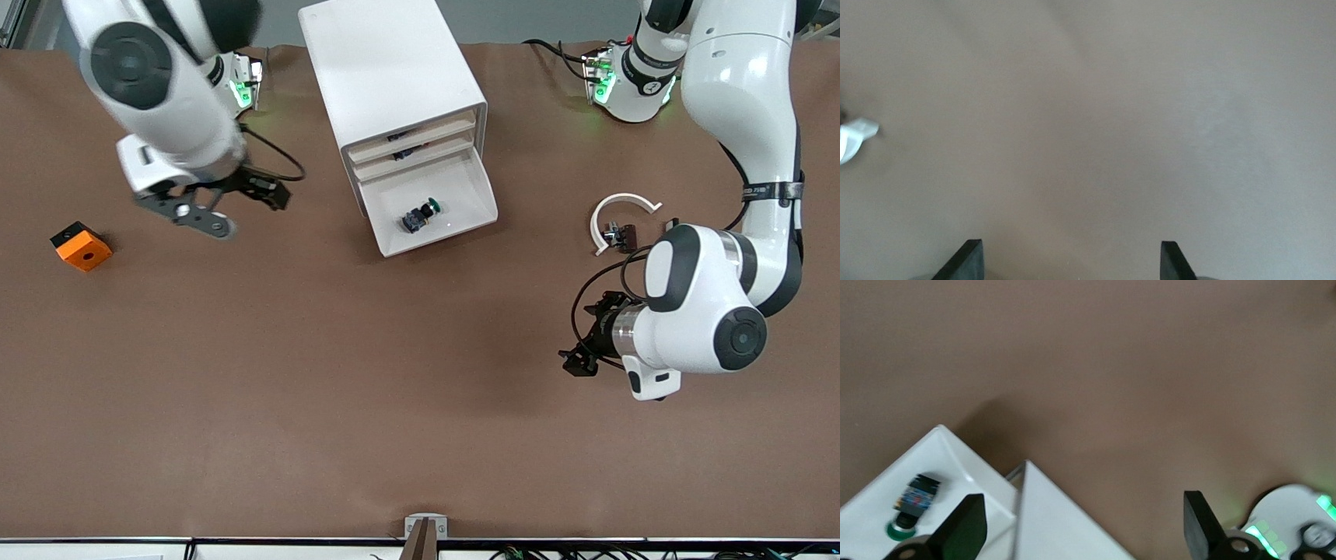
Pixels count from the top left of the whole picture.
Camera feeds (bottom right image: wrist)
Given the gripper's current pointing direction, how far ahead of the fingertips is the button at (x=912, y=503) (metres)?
0.246 metres.
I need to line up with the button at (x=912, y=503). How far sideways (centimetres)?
Left: 23.3 centimetres.
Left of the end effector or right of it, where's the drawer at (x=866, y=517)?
Left.
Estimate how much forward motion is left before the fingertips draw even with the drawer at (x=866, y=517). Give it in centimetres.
26.0 centimetres.
